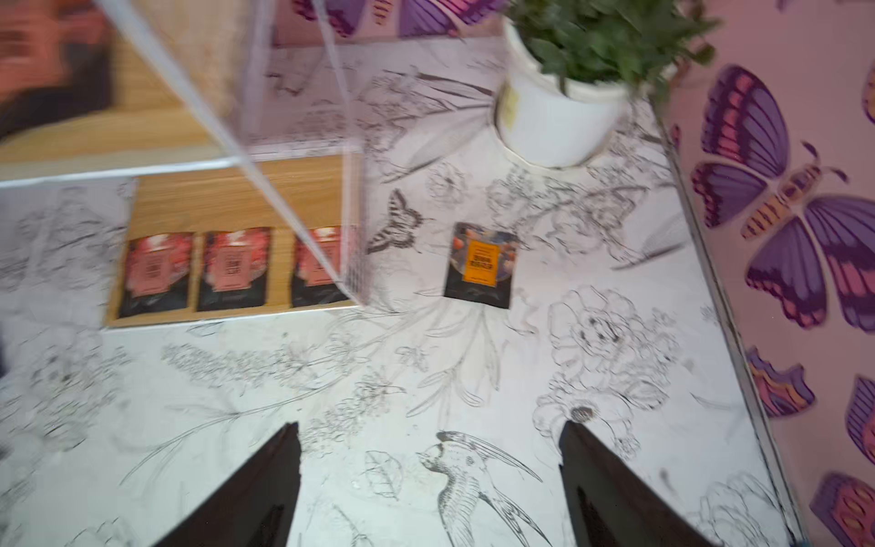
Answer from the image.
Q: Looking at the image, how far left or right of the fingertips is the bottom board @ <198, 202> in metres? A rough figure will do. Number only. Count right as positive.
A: -0.30
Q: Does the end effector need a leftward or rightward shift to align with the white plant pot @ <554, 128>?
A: right
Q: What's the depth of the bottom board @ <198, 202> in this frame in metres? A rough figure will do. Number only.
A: 0.39
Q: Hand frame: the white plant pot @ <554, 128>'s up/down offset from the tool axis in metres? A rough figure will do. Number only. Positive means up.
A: 0.07
